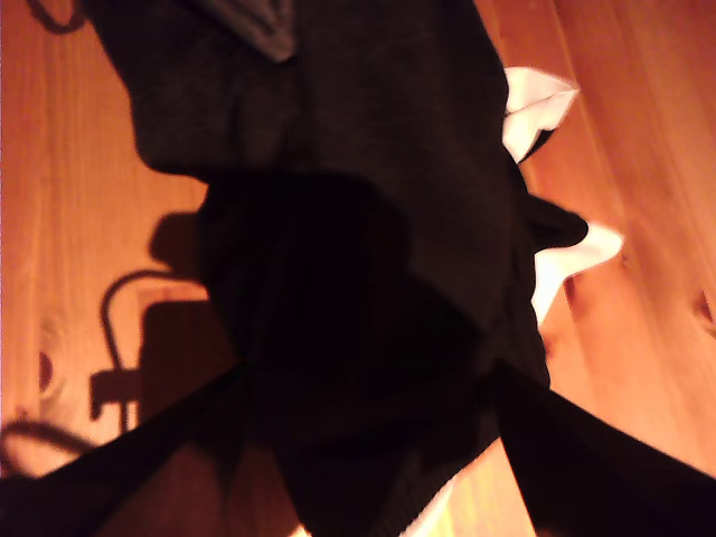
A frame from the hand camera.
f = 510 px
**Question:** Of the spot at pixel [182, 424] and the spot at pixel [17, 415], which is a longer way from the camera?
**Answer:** the spot at pixel [17, 415]

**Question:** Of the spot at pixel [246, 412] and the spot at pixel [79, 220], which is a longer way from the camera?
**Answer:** the spot at pixel [79, 220]

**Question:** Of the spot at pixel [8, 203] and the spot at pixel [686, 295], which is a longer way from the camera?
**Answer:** the spot at pixel [686, 295]

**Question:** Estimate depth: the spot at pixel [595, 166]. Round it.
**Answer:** about 33 cm

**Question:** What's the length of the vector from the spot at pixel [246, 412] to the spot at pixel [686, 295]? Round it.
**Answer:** about 30 cm

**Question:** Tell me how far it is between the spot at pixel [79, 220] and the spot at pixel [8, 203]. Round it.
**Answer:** about 4 cm

